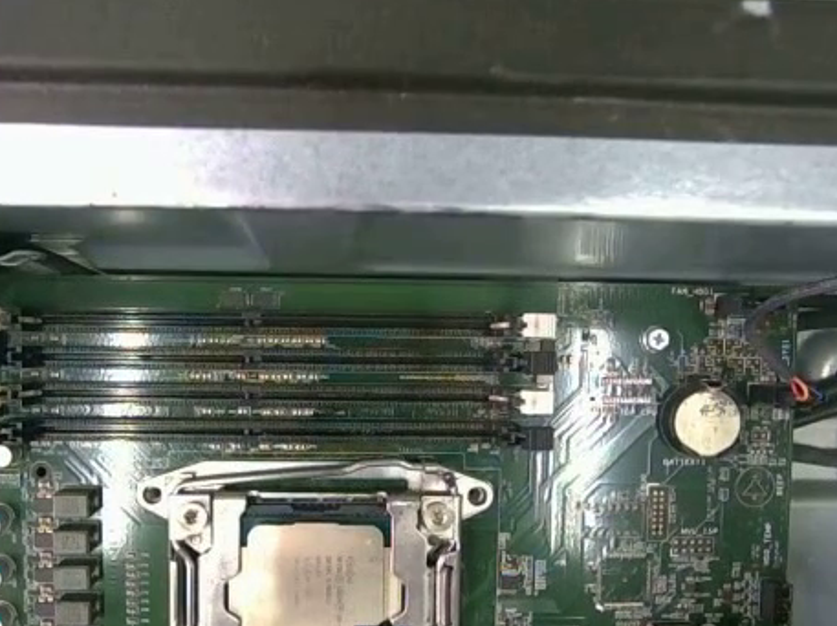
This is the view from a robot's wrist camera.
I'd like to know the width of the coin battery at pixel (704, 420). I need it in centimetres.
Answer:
around 2.4 centimetres
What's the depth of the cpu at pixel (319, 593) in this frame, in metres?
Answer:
around 0.208 metres
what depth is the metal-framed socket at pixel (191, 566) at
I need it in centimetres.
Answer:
around 20.9 centimetres
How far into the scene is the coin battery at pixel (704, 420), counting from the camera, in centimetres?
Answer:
around 21.2 centimetres
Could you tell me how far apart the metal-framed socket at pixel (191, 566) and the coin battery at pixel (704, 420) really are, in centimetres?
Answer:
around 15.6 centimetres
